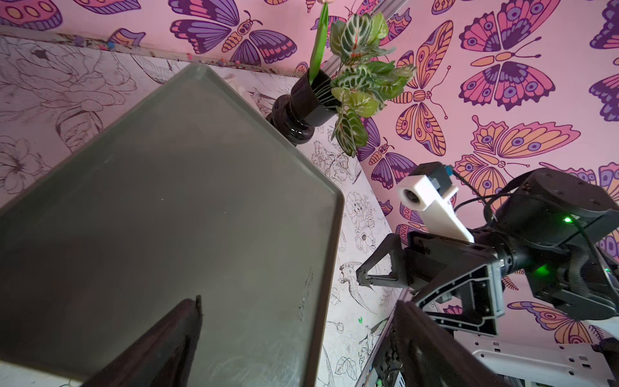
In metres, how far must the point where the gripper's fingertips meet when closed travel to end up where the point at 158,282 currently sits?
0.09

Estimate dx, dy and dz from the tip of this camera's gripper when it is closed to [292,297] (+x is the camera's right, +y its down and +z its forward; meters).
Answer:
(-0.006, 0.032, 0.082)

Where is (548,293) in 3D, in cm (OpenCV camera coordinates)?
(25.3, 9.9, 21.9)

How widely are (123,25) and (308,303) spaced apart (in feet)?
1.61

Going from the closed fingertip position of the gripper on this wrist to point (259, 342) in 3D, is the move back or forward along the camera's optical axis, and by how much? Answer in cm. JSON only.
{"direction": "forward", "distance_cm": 5.4}

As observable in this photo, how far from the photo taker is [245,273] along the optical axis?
0.523ft

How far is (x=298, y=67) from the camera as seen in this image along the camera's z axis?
2.278ft

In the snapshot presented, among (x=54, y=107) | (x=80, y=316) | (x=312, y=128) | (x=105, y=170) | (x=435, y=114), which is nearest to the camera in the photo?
(x=80, y=316)

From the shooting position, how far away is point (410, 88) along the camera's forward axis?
66.5 centimetres

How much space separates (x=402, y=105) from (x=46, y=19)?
0.79m

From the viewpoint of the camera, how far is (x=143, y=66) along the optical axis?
378 mm

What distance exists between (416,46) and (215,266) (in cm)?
76.3

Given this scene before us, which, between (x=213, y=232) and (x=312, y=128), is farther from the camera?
(x=312, y=128)

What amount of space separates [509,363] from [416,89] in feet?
2.09

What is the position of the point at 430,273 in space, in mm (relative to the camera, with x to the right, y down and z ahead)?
(143, 86, 236)

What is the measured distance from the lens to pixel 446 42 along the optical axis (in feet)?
1.91

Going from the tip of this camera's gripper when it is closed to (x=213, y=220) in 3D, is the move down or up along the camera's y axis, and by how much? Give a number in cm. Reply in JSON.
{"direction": "up", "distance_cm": 3.0}

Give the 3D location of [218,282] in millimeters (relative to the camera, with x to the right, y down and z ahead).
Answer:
(-55, 58, 146)

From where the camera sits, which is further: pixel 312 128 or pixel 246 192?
pixel 312 128

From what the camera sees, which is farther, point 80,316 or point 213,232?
point 213,232

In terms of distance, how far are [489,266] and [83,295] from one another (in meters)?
0.28

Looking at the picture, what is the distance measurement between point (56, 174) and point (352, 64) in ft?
1.39

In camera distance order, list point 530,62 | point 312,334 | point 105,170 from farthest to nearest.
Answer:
point 530,62
point 312,334
point 105,170

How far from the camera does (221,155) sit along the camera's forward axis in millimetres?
179

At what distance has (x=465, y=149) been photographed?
2.013 feet

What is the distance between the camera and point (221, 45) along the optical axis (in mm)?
488

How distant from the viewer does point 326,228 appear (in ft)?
0.75
